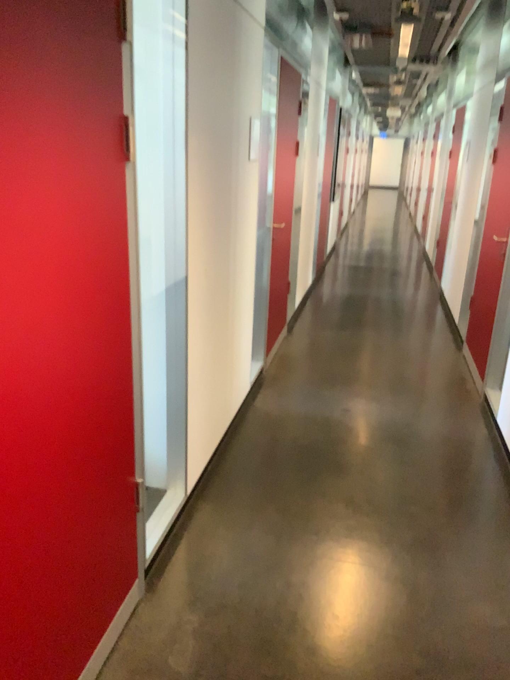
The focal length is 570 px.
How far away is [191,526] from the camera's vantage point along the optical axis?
2455mm

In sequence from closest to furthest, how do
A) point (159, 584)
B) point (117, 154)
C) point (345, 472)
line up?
point (117, 154) → point (159, 584) → point (345, 472)

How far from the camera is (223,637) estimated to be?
1.88 m

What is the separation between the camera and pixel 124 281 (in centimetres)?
166

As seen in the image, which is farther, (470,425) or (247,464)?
(470,425)

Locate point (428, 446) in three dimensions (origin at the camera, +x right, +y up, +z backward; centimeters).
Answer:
(99, -65, -323)

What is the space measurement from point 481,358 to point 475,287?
648 mm

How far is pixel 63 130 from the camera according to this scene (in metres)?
1.24

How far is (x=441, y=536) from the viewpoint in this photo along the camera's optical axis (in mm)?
2473

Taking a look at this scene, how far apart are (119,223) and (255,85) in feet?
4.83

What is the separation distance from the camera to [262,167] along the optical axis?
3615mm

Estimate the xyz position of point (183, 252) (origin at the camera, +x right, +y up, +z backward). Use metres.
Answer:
(-0.25, 0.28, -2.02)

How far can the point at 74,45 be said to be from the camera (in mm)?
1250

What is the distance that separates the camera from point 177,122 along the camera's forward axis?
76.5 inches

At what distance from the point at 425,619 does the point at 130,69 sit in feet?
6.63

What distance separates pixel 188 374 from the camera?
228 centimetres

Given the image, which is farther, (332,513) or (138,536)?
(332,513)

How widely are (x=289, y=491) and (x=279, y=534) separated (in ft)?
1.08

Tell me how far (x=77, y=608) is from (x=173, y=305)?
0.97m

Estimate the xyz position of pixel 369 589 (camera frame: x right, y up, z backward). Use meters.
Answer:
(0.43, -0.97, -2.14)

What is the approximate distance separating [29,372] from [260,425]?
2.27 metres

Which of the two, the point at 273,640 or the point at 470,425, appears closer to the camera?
the point at 273,640

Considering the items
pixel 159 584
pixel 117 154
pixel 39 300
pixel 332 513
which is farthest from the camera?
pixel 332 513
